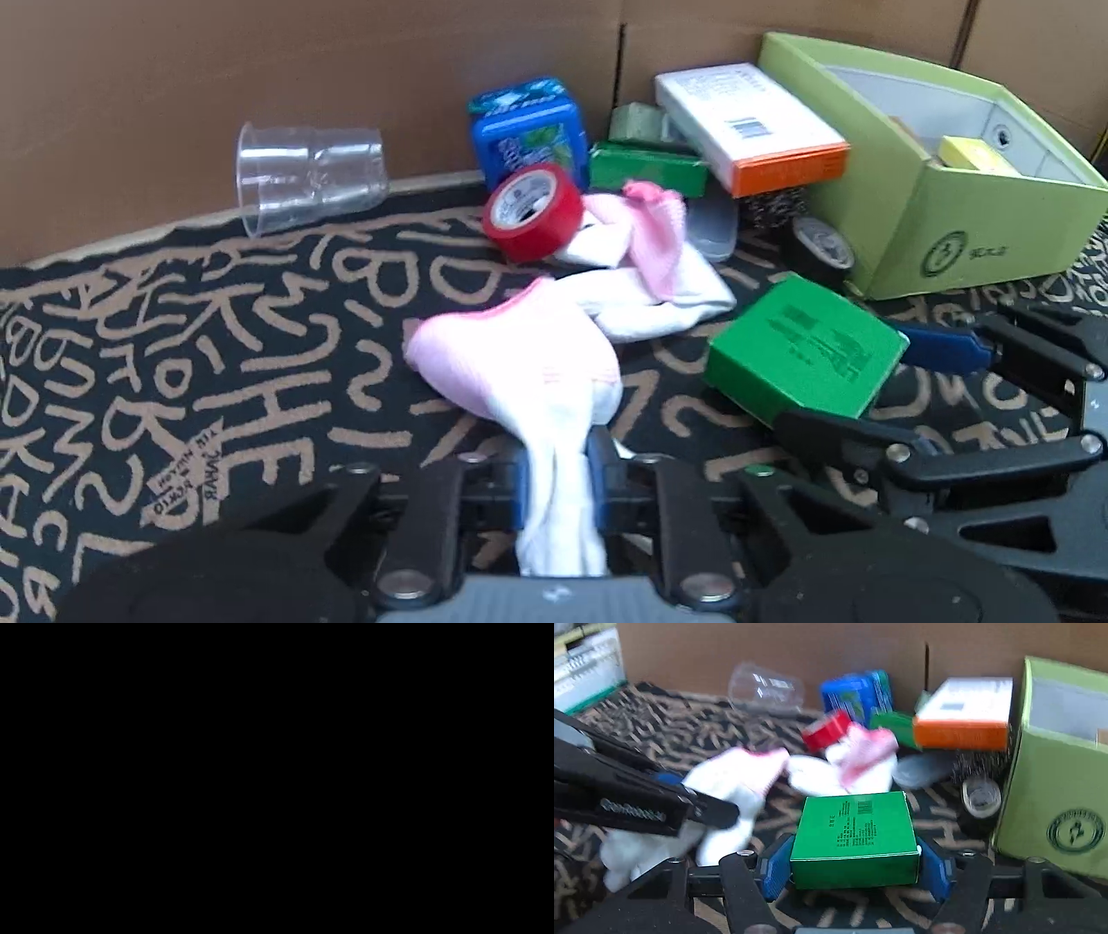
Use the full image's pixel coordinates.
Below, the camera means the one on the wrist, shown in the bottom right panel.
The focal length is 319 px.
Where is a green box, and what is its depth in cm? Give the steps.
Position in the image: (856, 836)
Endpoints: (792, 845), (916, 838)
Span in pixels = sqrt((916 - 792)**2 + (845 - 838)**2) = 124 px
Physical span ~ 5.3 cm
Distance from the camera = focal length * physical span / span in pixels = 319 * 5.3 / 124 = 13.6 cm
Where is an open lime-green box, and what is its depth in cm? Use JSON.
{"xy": [1101, 781], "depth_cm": 11.9}
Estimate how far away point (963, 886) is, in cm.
7.6
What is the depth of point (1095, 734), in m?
0.23
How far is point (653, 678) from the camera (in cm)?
49.4
